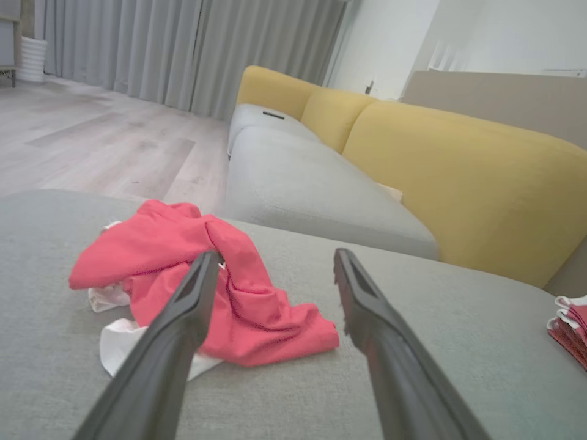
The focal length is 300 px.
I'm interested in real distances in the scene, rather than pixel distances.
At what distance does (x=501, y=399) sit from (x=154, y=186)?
4.676 ft

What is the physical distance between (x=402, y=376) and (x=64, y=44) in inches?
168.25

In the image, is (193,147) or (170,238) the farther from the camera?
(193,147)

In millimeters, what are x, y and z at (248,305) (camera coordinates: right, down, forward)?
(-38, 73, 250)

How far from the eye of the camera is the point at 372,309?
0.253 feet

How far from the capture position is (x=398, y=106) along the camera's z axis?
1432 mm

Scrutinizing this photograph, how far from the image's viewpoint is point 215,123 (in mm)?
3339

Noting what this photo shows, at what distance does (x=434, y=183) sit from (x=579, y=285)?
1.552 ft

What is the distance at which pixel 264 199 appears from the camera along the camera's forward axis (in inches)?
28.36

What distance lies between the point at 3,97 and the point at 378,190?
2551 millimetres

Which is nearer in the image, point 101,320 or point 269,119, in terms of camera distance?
point 101,320

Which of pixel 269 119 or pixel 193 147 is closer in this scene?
pixel 269 119

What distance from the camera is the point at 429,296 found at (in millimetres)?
424

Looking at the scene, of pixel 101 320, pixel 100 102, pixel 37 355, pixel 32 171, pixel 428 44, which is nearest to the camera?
pixel 37 355

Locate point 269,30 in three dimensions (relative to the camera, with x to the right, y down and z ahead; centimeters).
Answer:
(-27.0, -209.3, 334.3)

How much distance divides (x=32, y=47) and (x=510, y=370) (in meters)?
3.550

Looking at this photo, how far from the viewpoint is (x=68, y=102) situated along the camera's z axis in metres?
2.249

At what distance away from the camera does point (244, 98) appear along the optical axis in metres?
2.807

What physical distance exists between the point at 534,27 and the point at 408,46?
685 mm

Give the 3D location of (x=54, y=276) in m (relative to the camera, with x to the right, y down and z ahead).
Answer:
(-0.219, 0.052, 0.254)

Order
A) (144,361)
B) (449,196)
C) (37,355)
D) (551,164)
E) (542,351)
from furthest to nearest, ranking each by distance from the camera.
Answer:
(449,196) > (551,164) > (542,351) > (37,355) > (144,361)

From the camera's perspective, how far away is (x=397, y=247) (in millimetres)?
791

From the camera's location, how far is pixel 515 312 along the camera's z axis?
0.470m
